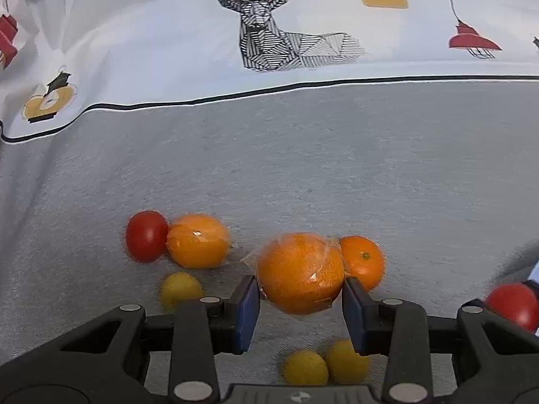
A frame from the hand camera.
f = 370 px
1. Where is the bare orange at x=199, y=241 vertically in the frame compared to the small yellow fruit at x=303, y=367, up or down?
up
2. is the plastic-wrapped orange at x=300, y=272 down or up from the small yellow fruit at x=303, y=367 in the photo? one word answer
up
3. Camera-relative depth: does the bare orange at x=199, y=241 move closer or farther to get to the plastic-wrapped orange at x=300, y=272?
closer
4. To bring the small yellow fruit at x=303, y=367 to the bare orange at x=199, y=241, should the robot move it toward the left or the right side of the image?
left
